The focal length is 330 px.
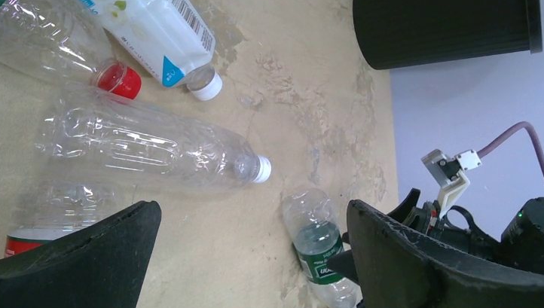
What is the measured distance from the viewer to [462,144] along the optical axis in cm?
70.3

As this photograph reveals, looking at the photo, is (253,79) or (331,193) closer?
(253,79)

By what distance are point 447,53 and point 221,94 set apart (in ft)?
1.42

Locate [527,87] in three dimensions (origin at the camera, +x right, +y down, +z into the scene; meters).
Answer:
(0.493, -0.128, 0.628)

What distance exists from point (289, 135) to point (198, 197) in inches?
6.73

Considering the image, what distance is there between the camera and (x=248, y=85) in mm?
391

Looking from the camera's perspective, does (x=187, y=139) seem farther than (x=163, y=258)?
No

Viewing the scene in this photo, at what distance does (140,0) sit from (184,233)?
207 mm

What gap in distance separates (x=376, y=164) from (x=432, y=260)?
2.036ft

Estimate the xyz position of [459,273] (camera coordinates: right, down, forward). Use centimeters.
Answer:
(3.9, 2.5, 6.8)

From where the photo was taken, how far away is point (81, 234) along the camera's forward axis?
98 millimetres

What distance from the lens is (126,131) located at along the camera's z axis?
0.21 meters

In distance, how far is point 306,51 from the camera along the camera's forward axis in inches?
19.34

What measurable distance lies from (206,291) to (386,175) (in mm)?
503

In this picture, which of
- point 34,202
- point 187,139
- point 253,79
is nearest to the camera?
point 34,202

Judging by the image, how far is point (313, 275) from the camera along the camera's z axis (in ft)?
1.42

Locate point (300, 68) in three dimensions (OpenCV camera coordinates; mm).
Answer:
(41, -125, 477)

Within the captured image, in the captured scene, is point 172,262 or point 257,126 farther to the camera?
point 257,126

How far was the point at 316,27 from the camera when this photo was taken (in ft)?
1.69

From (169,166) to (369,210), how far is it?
16.5 centimetres

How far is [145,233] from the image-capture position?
0.431ft

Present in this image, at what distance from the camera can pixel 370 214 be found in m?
0.12

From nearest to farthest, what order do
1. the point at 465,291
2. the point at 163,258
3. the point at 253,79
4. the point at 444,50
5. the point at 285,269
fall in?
the point at 465,291, the point at 163,258, the point at 253,79, the point at 285,269, the point at 444,50
